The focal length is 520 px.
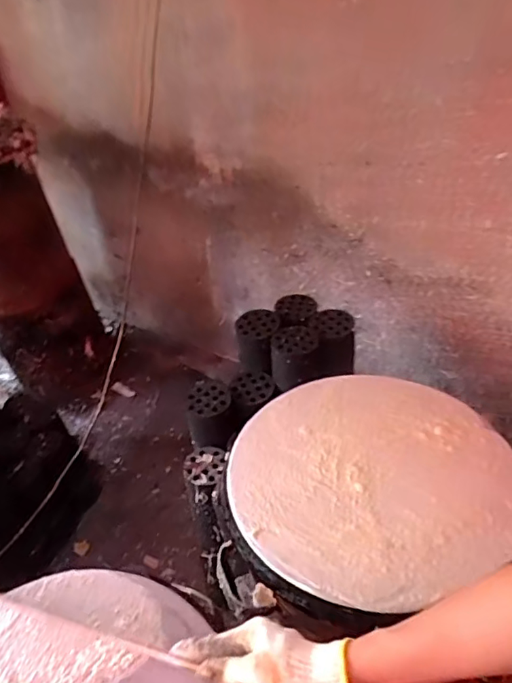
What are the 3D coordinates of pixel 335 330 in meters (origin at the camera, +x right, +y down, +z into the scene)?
(0.175, -0.023, 1.142)

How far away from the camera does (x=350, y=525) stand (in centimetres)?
62.3

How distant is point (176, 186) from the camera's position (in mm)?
1696

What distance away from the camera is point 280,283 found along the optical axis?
1676mm

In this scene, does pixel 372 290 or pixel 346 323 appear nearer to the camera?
pixel 346 323

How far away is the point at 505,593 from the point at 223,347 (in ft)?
5.497

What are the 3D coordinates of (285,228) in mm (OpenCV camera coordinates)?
(85, -327, 1506)

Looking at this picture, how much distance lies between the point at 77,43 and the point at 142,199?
0.485 m

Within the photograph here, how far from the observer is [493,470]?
0.681 m

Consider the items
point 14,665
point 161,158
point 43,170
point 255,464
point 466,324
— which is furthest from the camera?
point 43,170

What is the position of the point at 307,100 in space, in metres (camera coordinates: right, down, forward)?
(0.115, -0.538, 1.165)

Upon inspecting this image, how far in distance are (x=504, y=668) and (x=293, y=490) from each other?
31.8cm

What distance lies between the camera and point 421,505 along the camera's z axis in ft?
2.095

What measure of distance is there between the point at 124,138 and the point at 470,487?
54.92 inches

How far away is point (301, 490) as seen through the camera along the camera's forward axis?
0.675 meters

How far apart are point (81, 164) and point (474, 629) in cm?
181.7

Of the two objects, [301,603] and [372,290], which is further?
[372,290]

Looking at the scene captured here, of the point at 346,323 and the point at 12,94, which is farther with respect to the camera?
the point at 12,94

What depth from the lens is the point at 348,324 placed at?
45.29 inches

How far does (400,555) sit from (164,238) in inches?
57.98

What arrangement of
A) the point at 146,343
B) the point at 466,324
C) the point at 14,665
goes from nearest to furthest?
the point at 14,665 < the point at 466,324 < the point at 146,343

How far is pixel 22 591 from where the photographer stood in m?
0.607

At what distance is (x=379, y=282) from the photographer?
1.488 m
